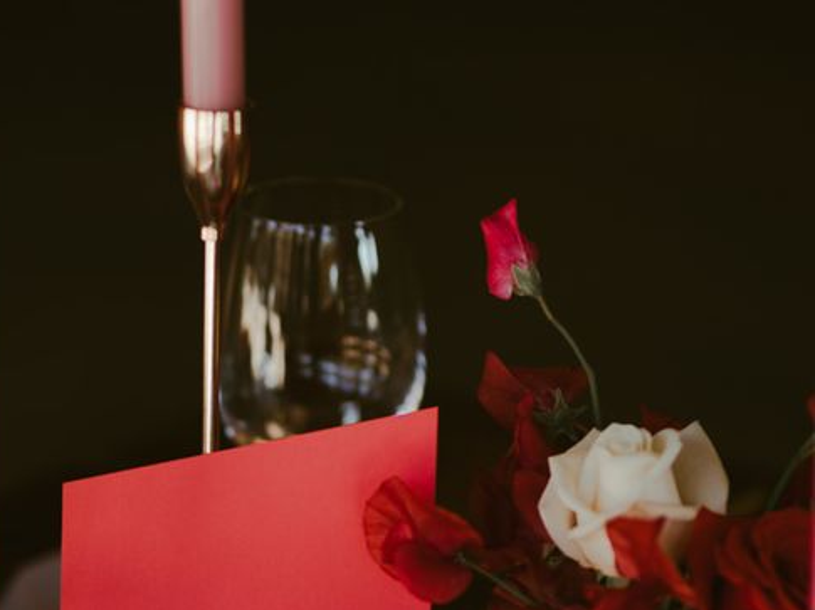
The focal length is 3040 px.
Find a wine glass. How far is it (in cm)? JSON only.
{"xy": [318, 310], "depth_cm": 119.5}
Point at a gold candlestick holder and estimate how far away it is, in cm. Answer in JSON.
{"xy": [212, 210], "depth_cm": 101.5}
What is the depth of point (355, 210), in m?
1.225
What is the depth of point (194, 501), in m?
0.989
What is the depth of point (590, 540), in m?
0.923
